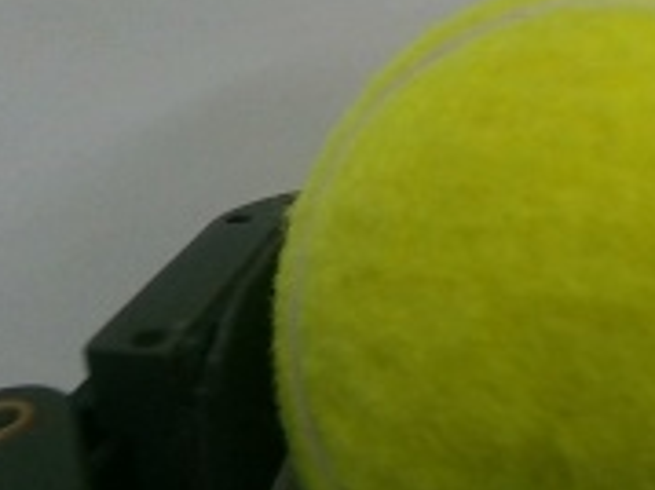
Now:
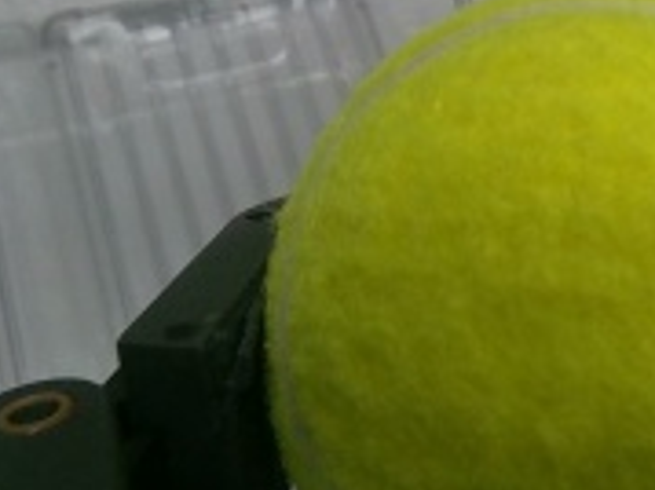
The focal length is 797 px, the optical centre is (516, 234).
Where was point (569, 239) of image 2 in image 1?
moved
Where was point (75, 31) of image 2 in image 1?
out of view
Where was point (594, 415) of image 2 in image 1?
moved
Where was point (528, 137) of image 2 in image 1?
moved
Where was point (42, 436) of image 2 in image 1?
on the gripper
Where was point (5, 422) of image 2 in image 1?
on the gripper
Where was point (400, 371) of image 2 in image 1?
moved
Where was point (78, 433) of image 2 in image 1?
on the gripper
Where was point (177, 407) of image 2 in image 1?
on the gripper
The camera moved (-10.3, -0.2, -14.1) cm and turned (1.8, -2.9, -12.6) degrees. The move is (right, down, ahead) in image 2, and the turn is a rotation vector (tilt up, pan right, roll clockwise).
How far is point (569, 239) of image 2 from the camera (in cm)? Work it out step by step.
Match in image 1: it moved, so can't triangulate
Depth by eye ≈ 6.0 cm
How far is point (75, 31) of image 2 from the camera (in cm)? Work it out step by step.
Match in image 1: out of view, so can't triangulate
Depth by eye ≈ 23.3 cm
